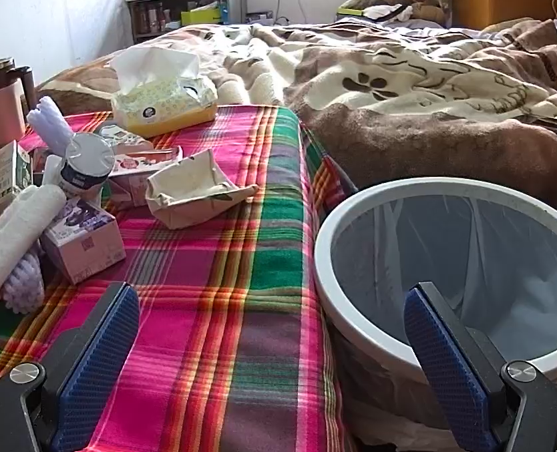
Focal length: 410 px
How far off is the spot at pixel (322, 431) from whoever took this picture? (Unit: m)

It's 0.188 metres away.

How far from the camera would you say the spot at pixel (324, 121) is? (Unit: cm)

Looks like 71.3 centimetres.

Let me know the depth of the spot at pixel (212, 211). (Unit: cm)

It's about 34.4 centimetres away.

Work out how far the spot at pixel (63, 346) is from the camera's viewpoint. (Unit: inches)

3.3 inches, roughly.

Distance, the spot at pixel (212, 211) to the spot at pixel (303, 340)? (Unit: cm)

That's roughly 15.0 centimetres.

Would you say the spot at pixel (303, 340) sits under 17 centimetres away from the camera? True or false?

false

